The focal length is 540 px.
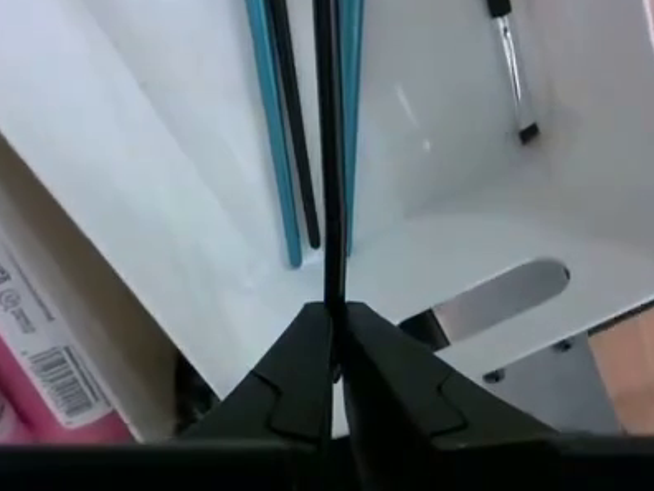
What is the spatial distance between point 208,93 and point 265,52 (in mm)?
24

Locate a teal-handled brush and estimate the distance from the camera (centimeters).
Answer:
(273,113), 18.1 centimeters

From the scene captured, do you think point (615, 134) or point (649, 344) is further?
point (649, 344)

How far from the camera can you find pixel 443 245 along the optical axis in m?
0.198

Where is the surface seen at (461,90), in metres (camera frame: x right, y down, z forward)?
(0.046, -0.054, 0.190)

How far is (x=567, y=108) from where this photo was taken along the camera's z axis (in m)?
0.188

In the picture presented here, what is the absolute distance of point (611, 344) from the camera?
0.259 meters

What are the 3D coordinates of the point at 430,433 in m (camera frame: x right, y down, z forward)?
(0.012, 0.022, 0.063)

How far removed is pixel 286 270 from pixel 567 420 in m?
0.161

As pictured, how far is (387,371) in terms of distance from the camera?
8.0cm

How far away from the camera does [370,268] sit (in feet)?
0.678

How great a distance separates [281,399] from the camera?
0.068m

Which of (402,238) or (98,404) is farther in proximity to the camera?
(402,238)

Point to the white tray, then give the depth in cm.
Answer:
(184, 195), 18.6 cm

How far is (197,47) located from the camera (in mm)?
170

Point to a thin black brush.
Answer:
(329, 131)

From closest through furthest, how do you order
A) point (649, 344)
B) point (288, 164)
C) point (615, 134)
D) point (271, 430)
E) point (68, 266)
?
point (271, 430) → point (68, 266) → point (615, 134) → point (288, 164) → point (649, 344)

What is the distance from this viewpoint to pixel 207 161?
188 mm

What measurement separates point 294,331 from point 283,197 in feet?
0.354

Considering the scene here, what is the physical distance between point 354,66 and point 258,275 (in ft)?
0.284
